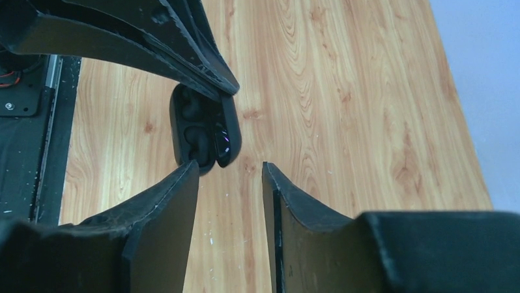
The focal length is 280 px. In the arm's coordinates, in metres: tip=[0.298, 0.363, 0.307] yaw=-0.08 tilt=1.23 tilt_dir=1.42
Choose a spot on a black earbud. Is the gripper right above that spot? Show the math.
Black earbud: pixel (196, 138)
Where the gripper would land: (203, 211)
Error right in the picture ~ -0.019 m
Error up in the picture ~ 0.025 m
Picture right, in the arm's axes = (cos(yaw), sin(yaw)) = (cos(-0.08), sin(-0.08)) = (0.997, -0.080)
Picture up, in the arm's axes = (-sin(yaw), cos(yaw)) = (0.080, 0.997)
Move = error right * picture right + error up * picture up = -0.019 * (0.997, -0.080) + 0.025 * (0.080, 0.997) = (-0.017, 0.026) m
New position = tip + move = (0.298, 0.363) + (-0.017, 0.026) = (0.281, 0.389) m
Length of the move = sqrt((-0.017)**2 + 0.026**2) = 0.031 m
Lined up (within 0.02 m)? 0.031 >= 0.02, so no
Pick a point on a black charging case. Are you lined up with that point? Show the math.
Black charging case: pixel (204, 118)
Where the gripper would land: (203, 211)
Error right in the picture ~ -0.014 m
Error up in the picture ~ 0.038 m
Picture right, in the arm's axes = (cos(yaw), sin(yaw)) = (cos(-0.08), sin(-0.08)) = (0.997, -0.080)
Picture up, in the arm's axes = (-sin(yaw), cos(yaw)) = (0.080, 0.997)
Move = error right * picture right + error up * picture up = -0.014 * (0.997, -0.080) + 0.038 * (0.080, 0.997) = (-0.011, 0.039) m
New position = tip + move = (0.298, 0.363) + (-0.011, 0.039) = (0.287, 0.402) m
Length of the move = sqrt((-0.011)**2 + 0.039**2) = 0.041 m
Lined up (within 0.02 m)? 0.041 >= 0.02, so no
